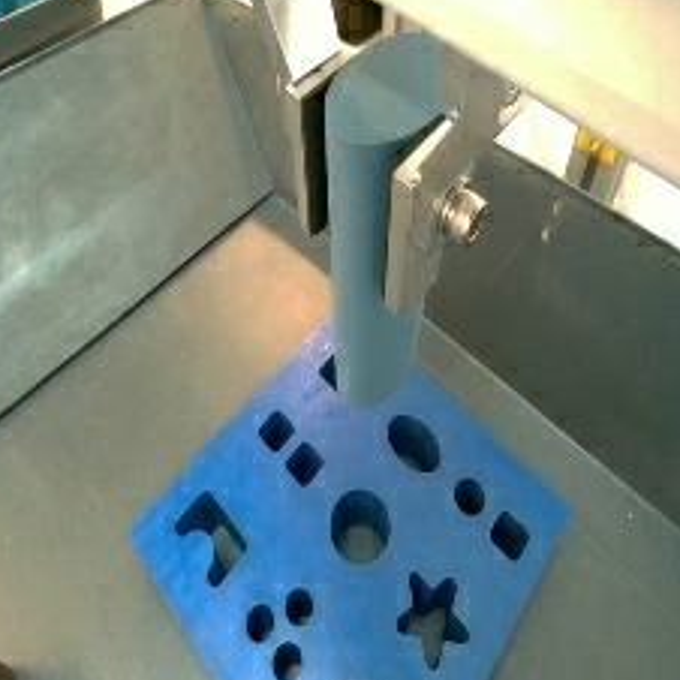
Q: Quick one: depth of the spot at pixel [272, 275] in centimeters? No need to be exact. Say it as you would aloud.
A: fifty-three centimetres
Q: Quick one: depth of the spot at pixel [503, 4] in centimeters? No need to be exact. Say it as you would aloud.
A: seven centimetres
Q: Quick one: depth of the spot at pixel [194, 540] in centimeters? No need to be exact. Say it as you would aloud.
A: thirty-three centimetres
Q: Quick one: depth of the spot at pixel [230, 555] in centimeters? No need to be exact. Say it as you would aloud.
A: thirty-six centimetres
